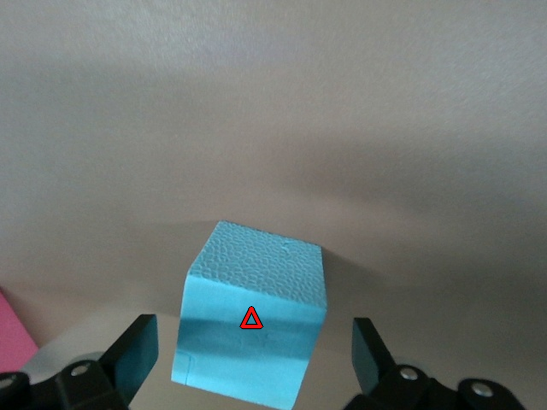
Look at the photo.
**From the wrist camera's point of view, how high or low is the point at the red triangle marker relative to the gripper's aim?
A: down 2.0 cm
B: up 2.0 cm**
B

